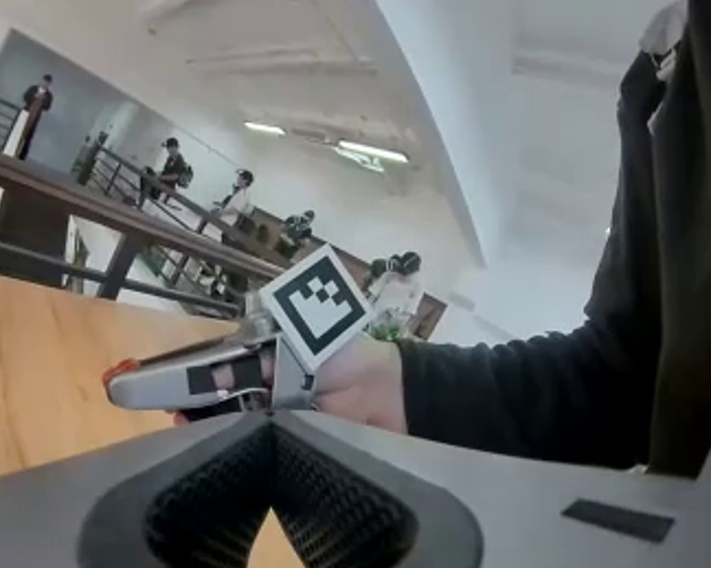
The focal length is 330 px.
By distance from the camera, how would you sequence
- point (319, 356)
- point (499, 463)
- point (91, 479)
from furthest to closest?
point (319, 356), point (499, 463), point (91, 479)

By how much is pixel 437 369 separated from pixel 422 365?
0.015 m

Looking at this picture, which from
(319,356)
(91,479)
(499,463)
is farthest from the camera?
(319,356)

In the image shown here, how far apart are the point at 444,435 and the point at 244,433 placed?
0.239 metres

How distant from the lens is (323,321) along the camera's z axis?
24.0 cm

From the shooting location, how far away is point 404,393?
0.900 feet

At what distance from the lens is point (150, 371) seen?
0.636ft

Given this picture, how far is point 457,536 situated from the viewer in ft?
0.181

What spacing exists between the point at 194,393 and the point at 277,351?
0.064 metres

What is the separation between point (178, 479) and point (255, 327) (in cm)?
17.3

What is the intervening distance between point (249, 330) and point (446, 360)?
0.173m

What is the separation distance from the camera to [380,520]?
0.227 feet

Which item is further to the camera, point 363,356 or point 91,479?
point 363,356

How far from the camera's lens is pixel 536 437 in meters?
0.299

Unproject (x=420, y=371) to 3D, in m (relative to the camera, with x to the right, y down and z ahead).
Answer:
(0.056, 0.074, 0.283)

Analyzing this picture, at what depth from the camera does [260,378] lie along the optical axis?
22.6 centimetres

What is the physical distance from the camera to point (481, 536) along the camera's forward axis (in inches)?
2.15

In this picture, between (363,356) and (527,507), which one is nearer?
(527,507)

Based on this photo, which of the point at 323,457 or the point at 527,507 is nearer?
the point at 527,507

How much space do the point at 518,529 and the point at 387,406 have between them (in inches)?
8.58

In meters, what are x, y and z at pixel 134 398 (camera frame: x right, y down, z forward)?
(-0.147, 0.082, 0.190)

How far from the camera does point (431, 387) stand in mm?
282

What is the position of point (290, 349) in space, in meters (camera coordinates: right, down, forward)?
(-0.044, 0.047, 0.228)
